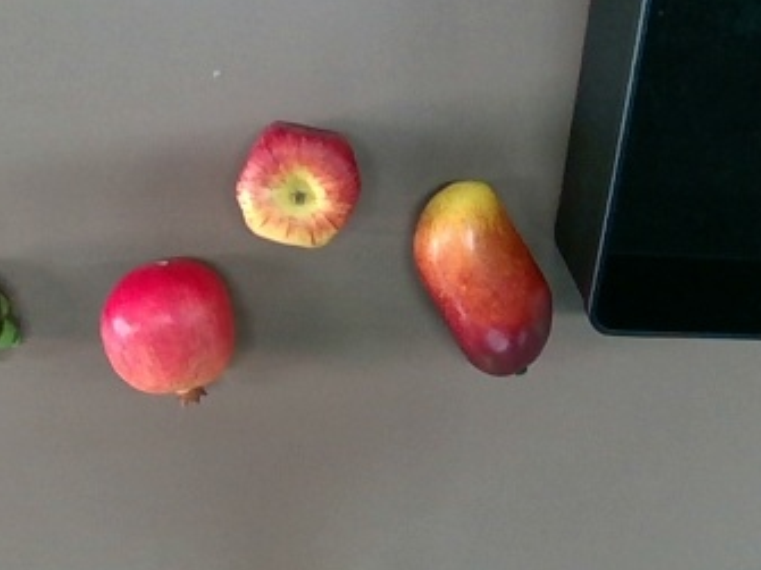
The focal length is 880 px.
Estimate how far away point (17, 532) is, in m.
0.611
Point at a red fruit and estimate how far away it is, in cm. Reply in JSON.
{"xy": [169, 309], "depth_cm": 48.4}
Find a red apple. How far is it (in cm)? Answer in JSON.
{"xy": [300, 169], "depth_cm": 45.7}
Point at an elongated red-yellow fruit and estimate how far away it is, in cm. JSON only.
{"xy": [478, 269], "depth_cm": 48.7}
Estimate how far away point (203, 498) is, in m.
0.601
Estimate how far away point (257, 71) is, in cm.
49.5
